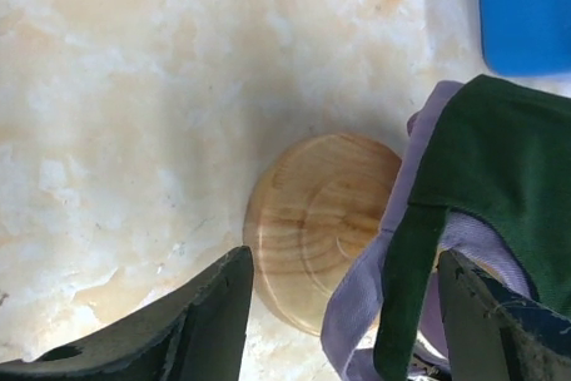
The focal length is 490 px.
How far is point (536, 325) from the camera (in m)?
0.087
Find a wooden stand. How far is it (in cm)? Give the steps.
Pixel: (316, 209)
Endpoints: (264, 300), (358, 136)
Apparent span = sqrt((358 - 264)^2 + (300 - 136)^2) = 189 px
True span ≈ 13.7 cm
Distance = focal length * true span / apparent span = 490 * 13.7 / 189 = 35.5 cm
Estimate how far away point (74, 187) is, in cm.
27.7
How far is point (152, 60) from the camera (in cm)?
30.0
